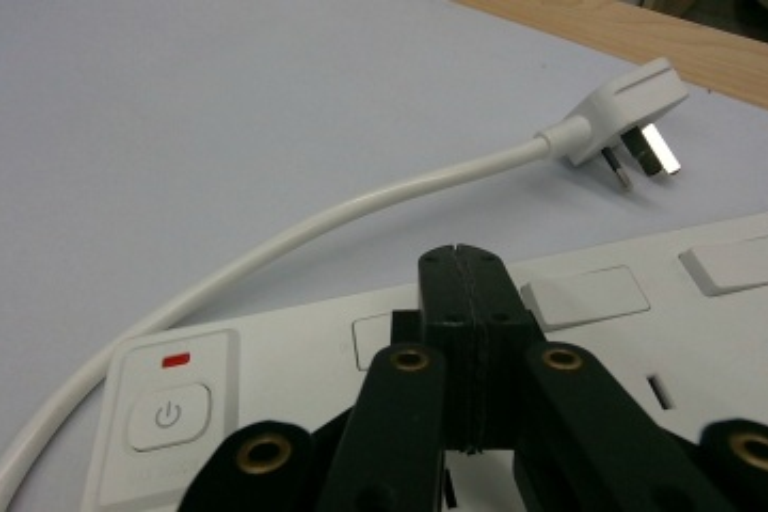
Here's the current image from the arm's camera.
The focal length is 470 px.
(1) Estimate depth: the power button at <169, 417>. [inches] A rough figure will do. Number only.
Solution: 4
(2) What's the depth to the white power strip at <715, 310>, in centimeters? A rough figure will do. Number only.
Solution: 11
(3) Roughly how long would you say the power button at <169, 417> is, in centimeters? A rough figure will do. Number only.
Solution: 2
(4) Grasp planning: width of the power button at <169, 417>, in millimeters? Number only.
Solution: 12
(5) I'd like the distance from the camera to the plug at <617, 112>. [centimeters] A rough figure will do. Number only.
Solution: 15
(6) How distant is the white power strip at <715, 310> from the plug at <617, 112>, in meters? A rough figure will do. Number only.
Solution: 0.07
